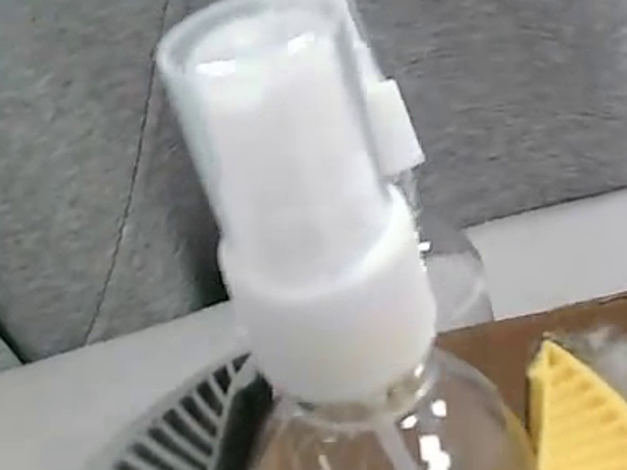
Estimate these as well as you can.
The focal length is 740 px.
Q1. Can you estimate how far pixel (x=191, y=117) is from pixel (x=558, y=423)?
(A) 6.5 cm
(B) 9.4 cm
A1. A

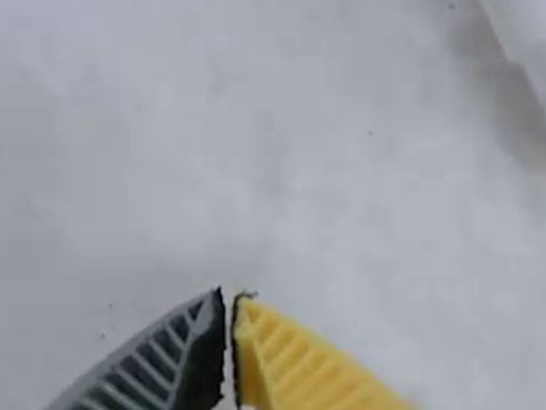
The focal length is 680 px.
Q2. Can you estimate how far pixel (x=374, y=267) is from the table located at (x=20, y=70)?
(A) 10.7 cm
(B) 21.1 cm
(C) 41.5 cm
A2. A

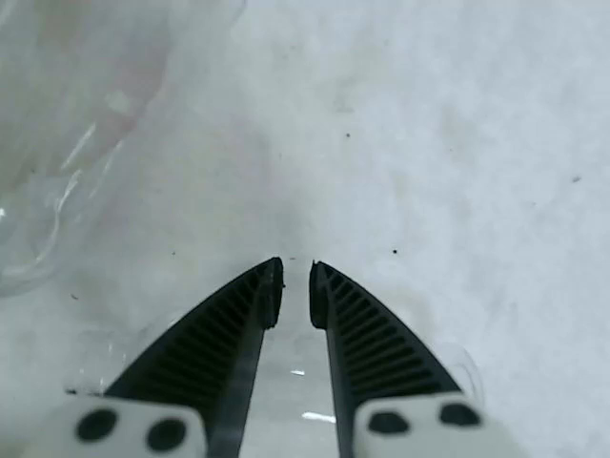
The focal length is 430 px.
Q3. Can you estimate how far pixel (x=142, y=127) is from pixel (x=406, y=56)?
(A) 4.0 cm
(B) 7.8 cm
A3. B

